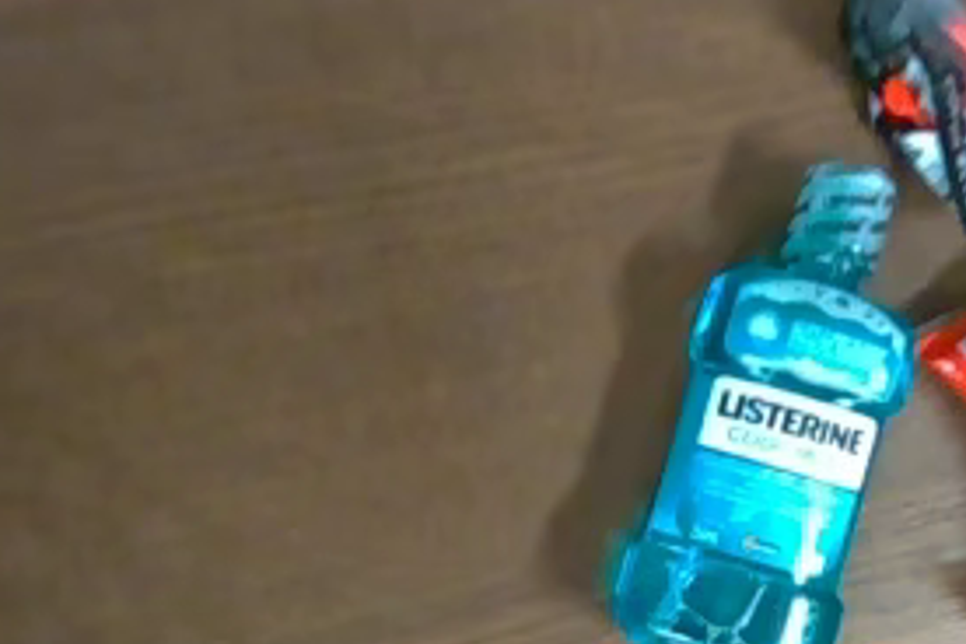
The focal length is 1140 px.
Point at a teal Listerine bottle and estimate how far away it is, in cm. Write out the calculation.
Position in the image: (736, 554)
Opposite edges: (688, 390), (876, 444)
Span in the image = √((876 − 688)² + (444 − 390)²) = 196 px
Physical span ≈ 6.6 cm
Depth = focal length × physical span / span in the image = 1140 × 6.6 / 196 = 38.4 cm
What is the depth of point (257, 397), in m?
0.394
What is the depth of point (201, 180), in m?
0.389
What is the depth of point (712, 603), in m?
0.377
